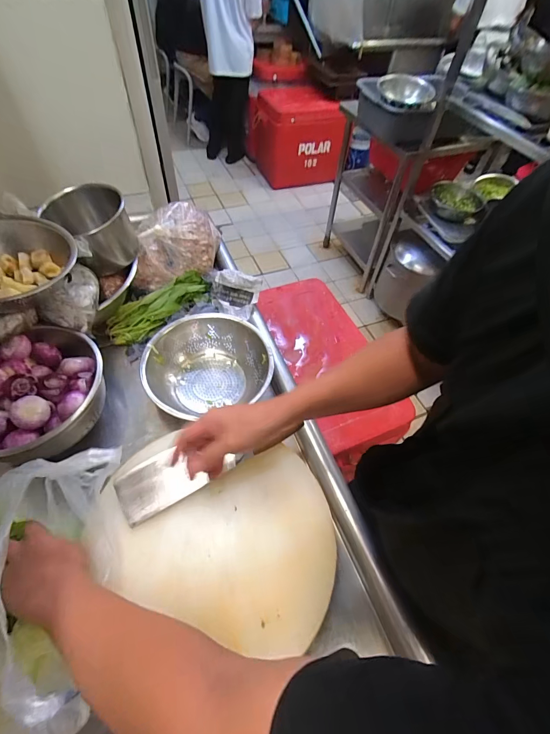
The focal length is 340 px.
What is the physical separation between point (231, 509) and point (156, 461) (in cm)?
14.2

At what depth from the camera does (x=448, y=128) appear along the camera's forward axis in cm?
137.3

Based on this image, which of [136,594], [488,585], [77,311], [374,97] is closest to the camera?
[488,585]

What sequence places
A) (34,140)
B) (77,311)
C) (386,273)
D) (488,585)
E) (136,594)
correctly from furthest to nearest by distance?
(386,273) → (34,140) → (77,311) → (136,594) → (488,585)

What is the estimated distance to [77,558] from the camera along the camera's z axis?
0.407m

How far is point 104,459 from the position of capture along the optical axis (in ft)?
1.316

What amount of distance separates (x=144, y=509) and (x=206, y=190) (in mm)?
2594

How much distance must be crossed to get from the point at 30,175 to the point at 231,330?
0.940 m

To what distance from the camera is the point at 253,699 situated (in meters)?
0.216

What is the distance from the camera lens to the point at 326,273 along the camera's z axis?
2205 mm

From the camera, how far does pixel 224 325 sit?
2.504 feet

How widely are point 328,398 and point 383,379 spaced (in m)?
0.079

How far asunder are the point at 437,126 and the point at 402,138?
13.4cm

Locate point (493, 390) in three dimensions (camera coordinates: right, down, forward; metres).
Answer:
(0.166, 0.018, 0.259)

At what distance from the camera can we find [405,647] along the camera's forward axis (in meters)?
0.469

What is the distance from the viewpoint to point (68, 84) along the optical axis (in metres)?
0.873

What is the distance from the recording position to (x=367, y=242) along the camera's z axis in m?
2.223

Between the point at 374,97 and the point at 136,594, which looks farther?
the point at 374,97

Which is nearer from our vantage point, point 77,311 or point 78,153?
point 77,311

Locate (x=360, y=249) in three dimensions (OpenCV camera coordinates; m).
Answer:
(0.559, -0.767, 2.231)

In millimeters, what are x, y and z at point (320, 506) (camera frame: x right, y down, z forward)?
(73, 225, 550)

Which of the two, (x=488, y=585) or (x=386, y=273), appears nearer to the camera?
(x=488, y=585)

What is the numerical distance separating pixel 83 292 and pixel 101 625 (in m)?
0.553
